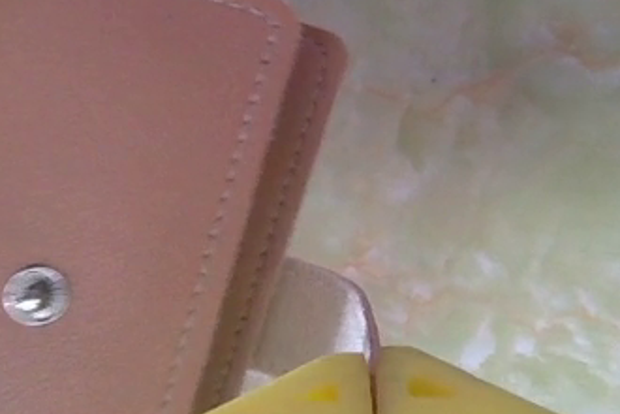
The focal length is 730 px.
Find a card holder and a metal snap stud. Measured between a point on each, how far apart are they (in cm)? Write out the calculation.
Card holder: at (34, 194), depth ≈ 11.0 cm
Metal snap stud: at (34, 294), depth ≈ 11.0 cm
Gap in the image plane ≈ 1.5 cm
Depth gap = 11.0 − 11.0 = 0.0 cm
Straight-line distance = √(gap in the image plane² + depth gap²) = √(1.5² + 0.0²) = 1.5 cm
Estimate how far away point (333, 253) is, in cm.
24.5
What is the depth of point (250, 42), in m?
0.11
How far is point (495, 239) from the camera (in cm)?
21.0
